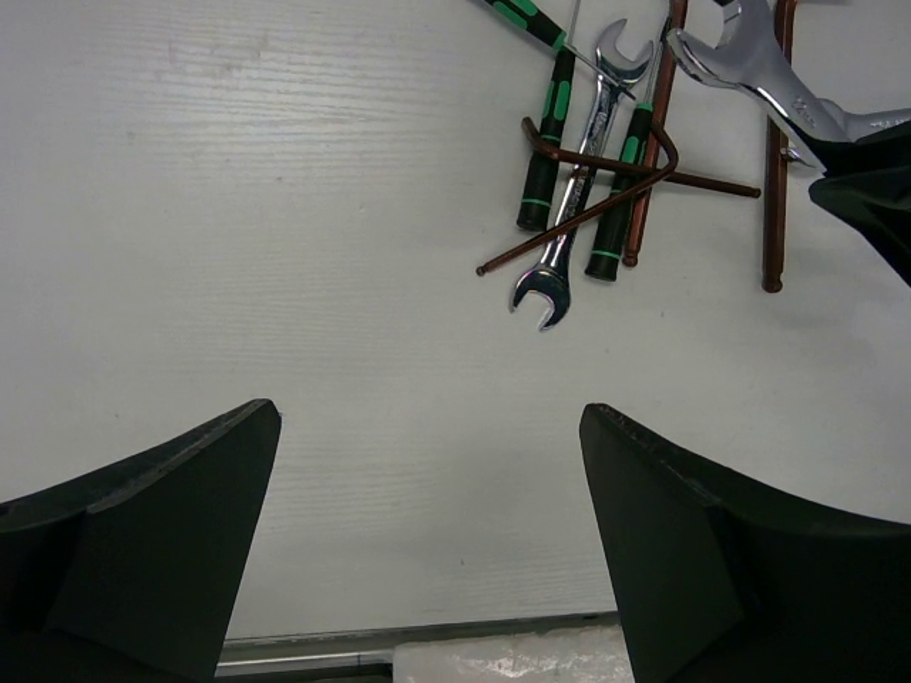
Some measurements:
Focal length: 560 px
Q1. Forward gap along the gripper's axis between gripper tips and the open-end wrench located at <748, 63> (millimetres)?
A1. Estimated 154 mm.

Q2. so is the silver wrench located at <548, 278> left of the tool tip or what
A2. No

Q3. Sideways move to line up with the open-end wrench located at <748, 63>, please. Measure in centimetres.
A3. 12.7 cm right, more or less.

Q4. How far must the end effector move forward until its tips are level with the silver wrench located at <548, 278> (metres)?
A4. Estimated 0.148 m.

